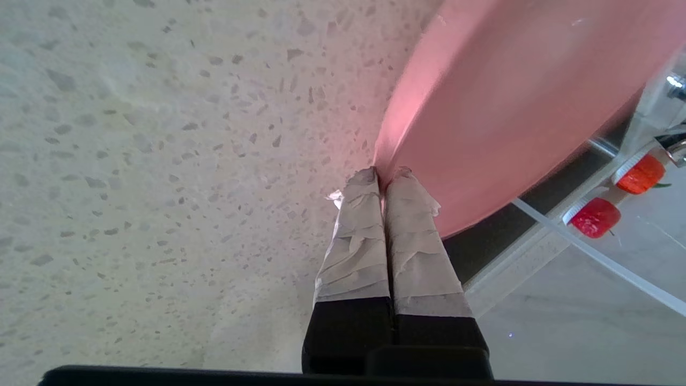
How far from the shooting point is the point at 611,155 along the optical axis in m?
0.554

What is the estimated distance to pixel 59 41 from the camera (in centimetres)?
7.1

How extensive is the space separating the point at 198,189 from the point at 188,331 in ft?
0.342

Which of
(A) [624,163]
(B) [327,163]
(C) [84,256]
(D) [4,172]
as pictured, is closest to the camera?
(D) [4,172]

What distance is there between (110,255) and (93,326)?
4.5 centimetres

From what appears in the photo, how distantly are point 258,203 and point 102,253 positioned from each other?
5.5 centimetres

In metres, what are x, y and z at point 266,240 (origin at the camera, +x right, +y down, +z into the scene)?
(-0.036, 0.020, 0.162)

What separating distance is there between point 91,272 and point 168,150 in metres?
0.056

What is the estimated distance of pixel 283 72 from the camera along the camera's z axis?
10.4cm

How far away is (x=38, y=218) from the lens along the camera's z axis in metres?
0.095

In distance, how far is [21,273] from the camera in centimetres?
10.4

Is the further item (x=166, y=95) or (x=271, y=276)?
(x=271, y=276)

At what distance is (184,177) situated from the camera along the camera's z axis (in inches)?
4.39

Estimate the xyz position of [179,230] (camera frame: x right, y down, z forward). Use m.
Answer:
(-0.060, 0.012, 0.127)

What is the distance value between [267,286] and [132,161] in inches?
4.60

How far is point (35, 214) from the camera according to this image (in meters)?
0.094

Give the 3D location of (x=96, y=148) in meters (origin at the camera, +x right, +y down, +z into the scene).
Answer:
(-0.065, -0.013, 0.090)

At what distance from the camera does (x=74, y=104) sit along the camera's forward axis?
0.080 meters

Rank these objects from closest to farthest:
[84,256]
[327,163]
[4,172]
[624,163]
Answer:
[4,172], [84,256], [327,163], [624,163]

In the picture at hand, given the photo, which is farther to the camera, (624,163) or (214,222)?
(624,163)

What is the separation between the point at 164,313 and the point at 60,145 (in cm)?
10.2

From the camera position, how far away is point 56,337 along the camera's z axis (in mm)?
133

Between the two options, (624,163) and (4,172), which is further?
(624,163)
